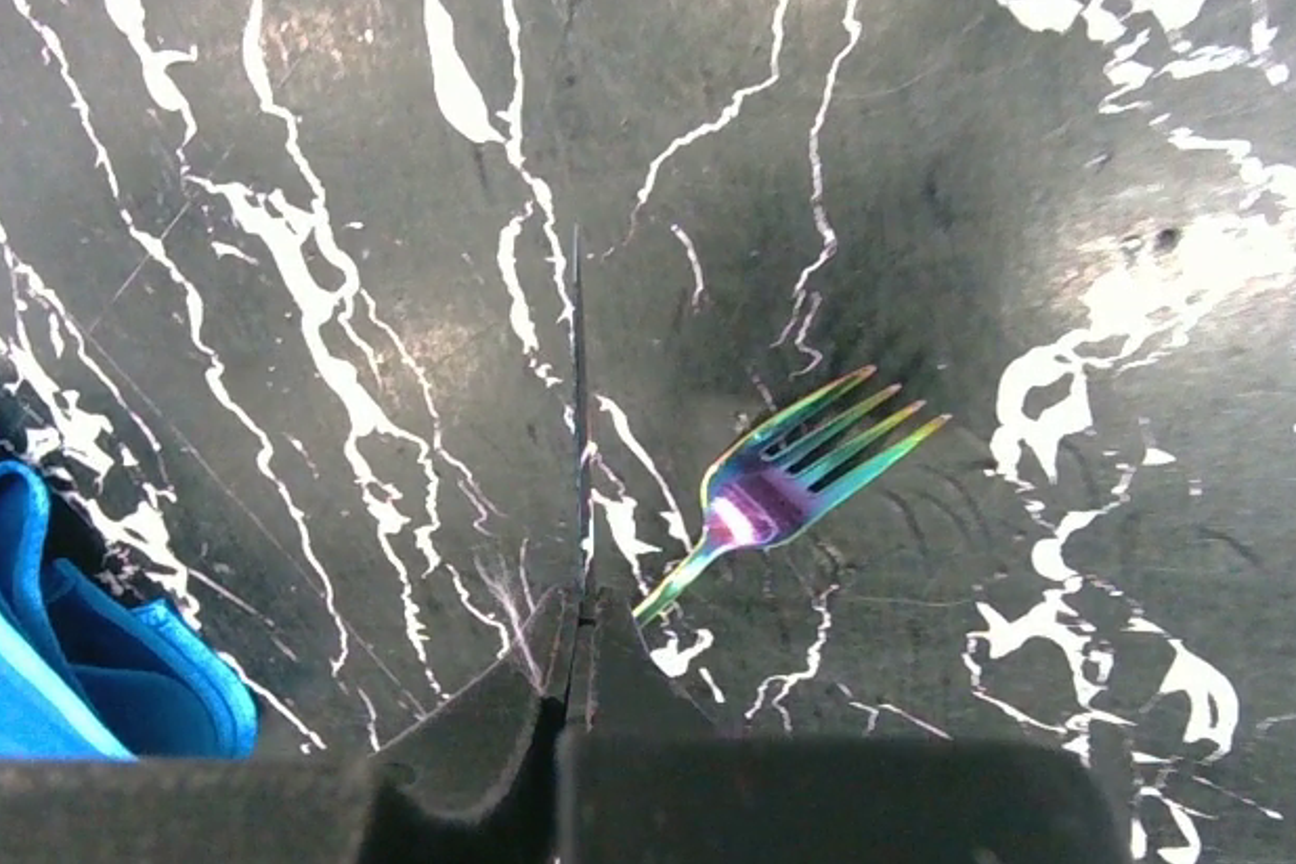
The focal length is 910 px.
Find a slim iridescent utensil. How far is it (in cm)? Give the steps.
Location: (785, 479)
Opposite edges: (737, 443), (802, 530)
Size in the image = sqrt((802 - 737)^2 + (530 - 443)^2) = 109 px
Actual size: about 2.3 cm
Distance from the camera = focal length * actual size / size in the image = 910 * 2.3 / 109 = 19.2 cm
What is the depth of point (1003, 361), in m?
0.17
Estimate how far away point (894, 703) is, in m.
0.21
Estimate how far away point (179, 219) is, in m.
0.21
